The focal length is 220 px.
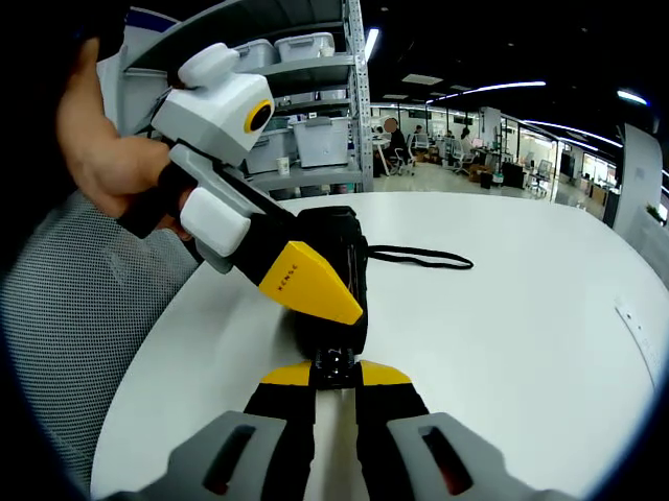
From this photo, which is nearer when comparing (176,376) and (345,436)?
(345,436)

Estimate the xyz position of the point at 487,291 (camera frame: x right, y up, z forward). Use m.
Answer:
(0.146, -0.033, 0.181)

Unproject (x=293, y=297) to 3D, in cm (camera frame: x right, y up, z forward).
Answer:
(-2.4, -2.1, 11.4)

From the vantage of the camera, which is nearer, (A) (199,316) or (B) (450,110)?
(A) (199,316)

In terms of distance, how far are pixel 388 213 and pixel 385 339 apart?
259mm

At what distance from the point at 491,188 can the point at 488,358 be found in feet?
15.369

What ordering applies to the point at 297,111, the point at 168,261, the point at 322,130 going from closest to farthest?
the point at 168,261 → the point at 322,130 → the point at 297,111

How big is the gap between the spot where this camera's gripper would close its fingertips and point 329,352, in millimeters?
11

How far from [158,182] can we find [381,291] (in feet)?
0.648

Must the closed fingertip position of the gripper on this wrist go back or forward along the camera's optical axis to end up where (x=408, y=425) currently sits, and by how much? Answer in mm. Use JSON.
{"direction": "back", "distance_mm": 75}

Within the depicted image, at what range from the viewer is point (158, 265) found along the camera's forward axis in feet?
0.716

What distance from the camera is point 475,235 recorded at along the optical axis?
282 mm

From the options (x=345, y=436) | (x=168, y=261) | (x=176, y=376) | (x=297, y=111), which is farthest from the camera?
(x=297, y=111)

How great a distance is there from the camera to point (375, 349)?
14.6cm

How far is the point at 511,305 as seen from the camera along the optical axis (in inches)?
6.27

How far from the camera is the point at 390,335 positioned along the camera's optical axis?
15.6cm

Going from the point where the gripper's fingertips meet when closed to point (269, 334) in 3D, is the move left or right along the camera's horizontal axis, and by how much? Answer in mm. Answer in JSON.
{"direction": "left", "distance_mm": 60}

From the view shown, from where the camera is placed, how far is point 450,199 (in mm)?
426

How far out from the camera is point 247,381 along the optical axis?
126mm

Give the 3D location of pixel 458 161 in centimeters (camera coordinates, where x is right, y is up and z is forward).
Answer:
(281.5, 229.1, 430.4)

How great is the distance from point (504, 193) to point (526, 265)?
4.331 metres

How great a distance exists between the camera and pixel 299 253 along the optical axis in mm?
108

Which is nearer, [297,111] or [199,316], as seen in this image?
[199,316]

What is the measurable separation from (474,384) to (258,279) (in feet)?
0.494

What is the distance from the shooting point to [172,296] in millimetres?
229

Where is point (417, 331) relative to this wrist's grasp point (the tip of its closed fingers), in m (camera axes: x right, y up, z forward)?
(0.056, 0.006, 0.030)

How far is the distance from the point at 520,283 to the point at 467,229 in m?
0.138
